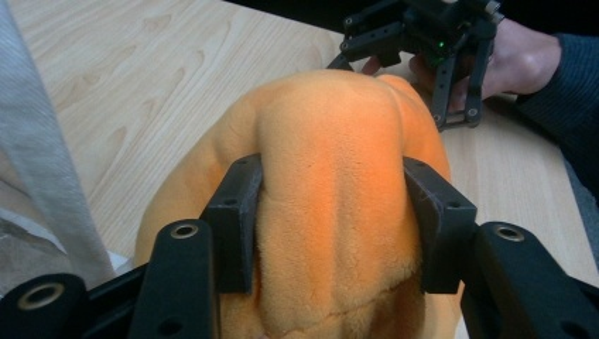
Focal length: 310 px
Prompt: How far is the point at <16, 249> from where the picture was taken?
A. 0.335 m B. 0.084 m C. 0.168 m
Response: C.

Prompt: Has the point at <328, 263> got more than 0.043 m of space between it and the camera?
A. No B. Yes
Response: B.

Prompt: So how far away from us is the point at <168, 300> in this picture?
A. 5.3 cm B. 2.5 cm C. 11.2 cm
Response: A.

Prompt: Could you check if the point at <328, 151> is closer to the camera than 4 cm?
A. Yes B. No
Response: B.

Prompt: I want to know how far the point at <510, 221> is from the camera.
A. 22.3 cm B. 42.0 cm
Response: A.

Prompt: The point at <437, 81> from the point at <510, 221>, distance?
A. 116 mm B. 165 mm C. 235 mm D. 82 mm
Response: A.

